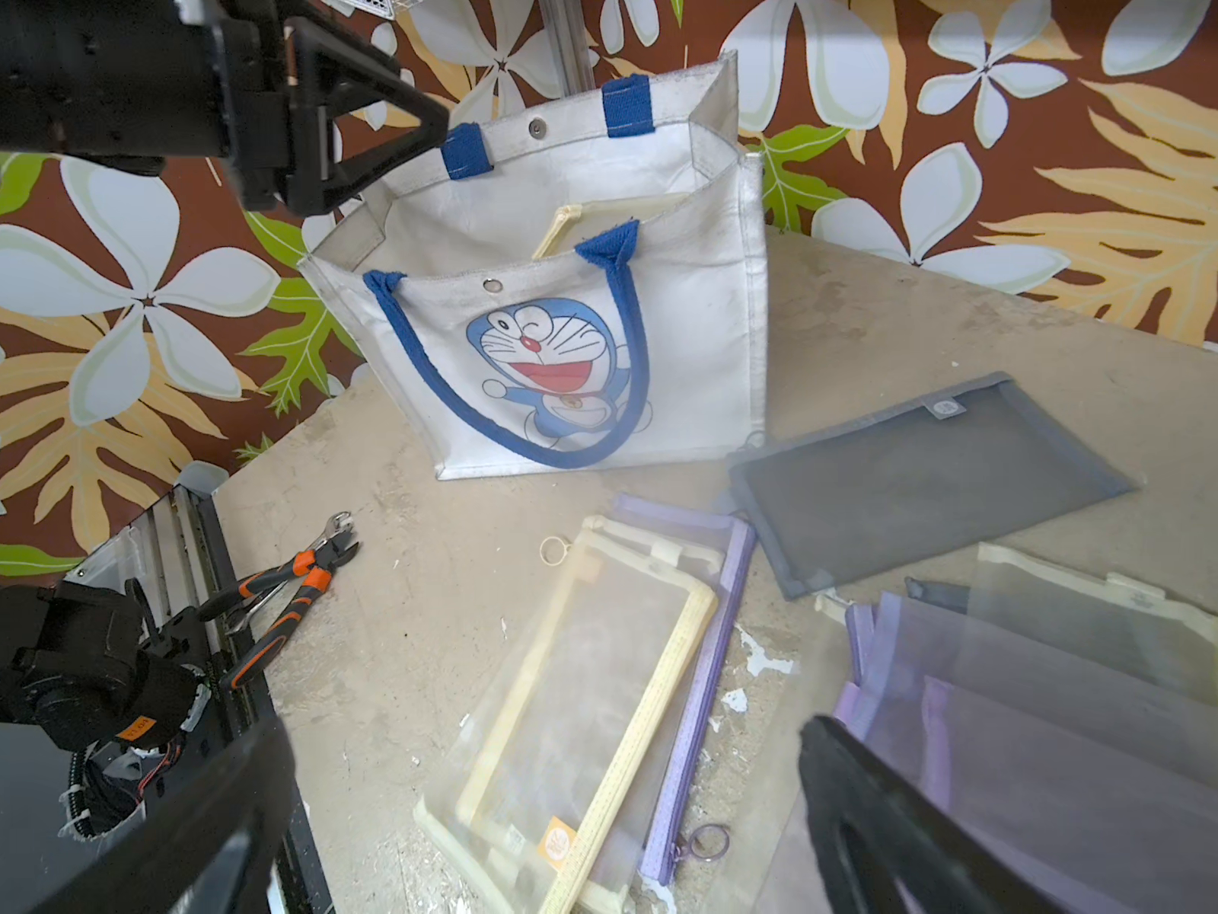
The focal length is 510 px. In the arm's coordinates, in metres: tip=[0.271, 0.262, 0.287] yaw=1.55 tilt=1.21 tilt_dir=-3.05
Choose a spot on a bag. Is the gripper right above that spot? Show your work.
Bag: pixel (588, 356)
Going straight down, the gripper lands at: (680, 883)
Offset right in the image ≈ -0.008 m
Offset up in the image ≈ 0.276 m
Image right, in the arm's axes = (cos(yaw), sin(yaw)) = (cos(1.55), sin(1.55)) = (0.021, 1.000)
Image up, in the arm's axes = (-sin(yaw), cos(yaw)) = (-1.000, 0.021)
Move = offset right × image right + offset up × image up = -0.008 × (0.021, 1.000) + 0.276 × (-1.000, 0.021) = (-0.276, -0.002) m
New position = tip + move = (0.271, 0.262) + (-0.276, -0.002) = (-0.005, 0.260) m
Length of the move = √((-0.276)² + (-0.002)²) = 0.276 m
Lined up (within 0.02 m)? 0.276 ≥ 0.02, so no
